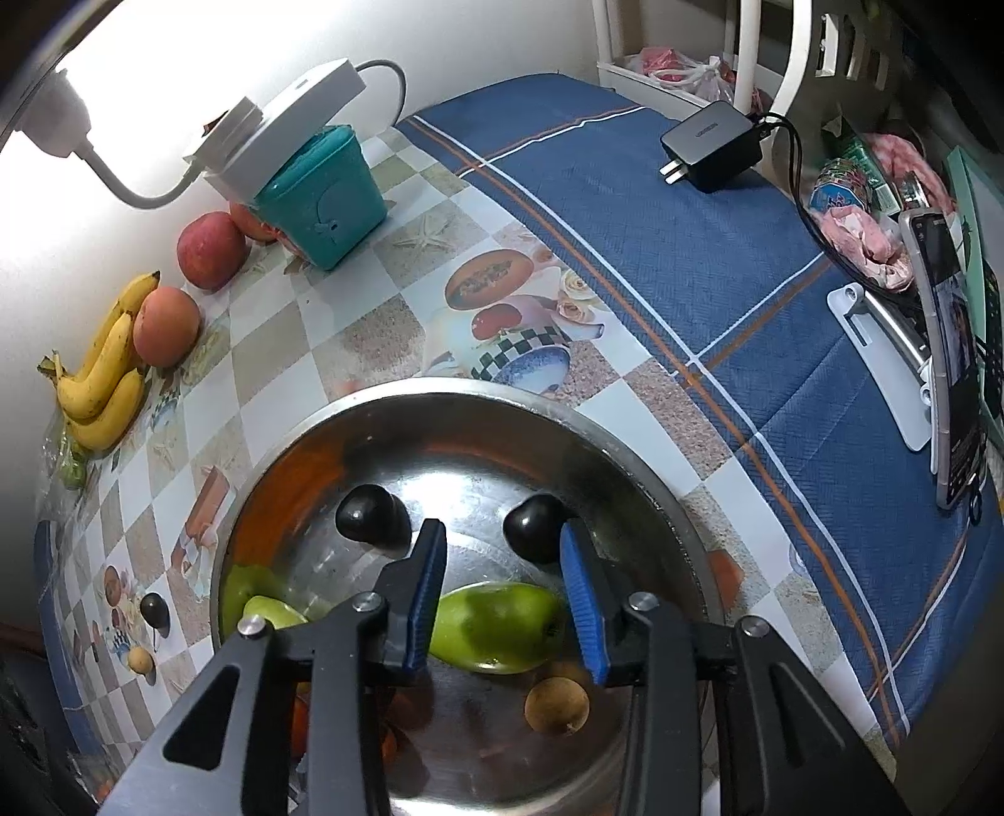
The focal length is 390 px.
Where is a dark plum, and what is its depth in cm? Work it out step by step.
Position in the image: (534, 526)
Edges: (524, 559), (547, 493)
Size in pixels = sqrt((547 - 524)^2 + (559 - 493)^2) = 70 px
Physical size: about 2.8 cm
Depth = focal length * physical size / size in pixels = 390 * 2.8 / 70 = 15.6 cm
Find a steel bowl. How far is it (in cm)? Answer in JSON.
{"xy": [586, 466], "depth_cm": 14.3}
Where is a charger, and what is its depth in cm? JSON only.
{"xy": [716, 148], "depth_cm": 17.1}
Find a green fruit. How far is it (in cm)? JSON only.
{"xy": [496, 625], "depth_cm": 11.9}
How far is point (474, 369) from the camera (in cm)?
19.1
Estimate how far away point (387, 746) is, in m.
0.122
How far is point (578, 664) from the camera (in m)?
0.139
